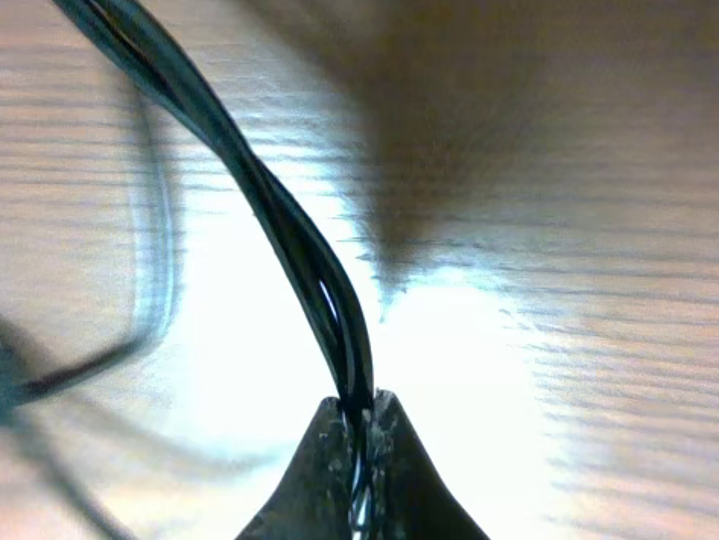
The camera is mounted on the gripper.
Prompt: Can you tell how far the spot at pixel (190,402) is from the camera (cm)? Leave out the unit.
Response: 14.5

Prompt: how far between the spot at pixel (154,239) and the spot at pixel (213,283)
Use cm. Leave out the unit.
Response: 1.8

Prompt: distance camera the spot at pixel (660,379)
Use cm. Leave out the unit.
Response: 12.1

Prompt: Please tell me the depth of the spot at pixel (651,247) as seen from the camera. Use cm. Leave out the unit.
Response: 10.8

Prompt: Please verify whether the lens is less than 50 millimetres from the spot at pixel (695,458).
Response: no

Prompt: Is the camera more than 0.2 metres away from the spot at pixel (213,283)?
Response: no

